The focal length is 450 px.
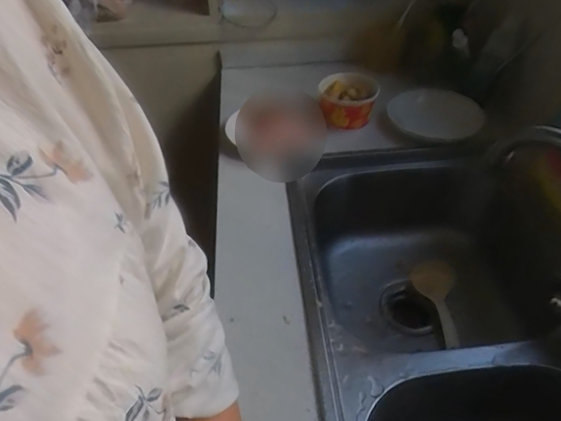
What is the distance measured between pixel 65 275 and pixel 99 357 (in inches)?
1.63

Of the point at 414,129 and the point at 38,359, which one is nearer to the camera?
the point at 38,359

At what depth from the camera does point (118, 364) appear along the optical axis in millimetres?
216

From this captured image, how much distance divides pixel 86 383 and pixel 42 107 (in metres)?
0.123

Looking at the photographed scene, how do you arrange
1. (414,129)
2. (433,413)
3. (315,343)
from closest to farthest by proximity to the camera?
(315,343), (433,413), (414,129)

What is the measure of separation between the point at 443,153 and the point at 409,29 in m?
0.356

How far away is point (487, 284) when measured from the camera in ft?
2.379

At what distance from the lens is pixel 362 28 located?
114.8 centimetres

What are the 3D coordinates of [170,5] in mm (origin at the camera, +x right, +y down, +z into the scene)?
(-246, -460, 1014)

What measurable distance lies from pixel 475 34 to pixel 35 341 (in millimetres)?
1053

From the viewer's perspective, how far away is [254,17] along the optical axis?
3.290 feet

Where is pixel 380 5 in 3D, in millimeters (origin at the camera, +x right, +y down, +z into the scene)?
(236, -478, 1032)

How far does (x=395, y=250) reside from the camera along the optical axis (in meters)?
0.832

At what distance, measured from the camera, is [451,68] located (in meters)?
0.953

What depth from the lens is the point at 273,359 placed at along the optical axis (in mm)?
512

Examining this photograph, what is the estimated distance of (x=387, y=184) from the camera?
810mm

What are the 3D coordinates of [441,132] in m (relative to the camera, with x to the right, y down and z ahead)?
(0.283, -0.137, 0.768)

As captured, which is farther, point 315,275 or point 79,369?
point 315,275

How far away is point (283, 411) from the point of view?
465 mm

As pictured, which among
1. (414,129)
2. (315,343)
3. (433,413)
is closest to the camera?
(315,343)

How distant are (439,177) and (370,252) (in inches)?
7.25

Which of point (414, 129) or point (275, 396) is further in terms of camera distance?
point (414, 129)
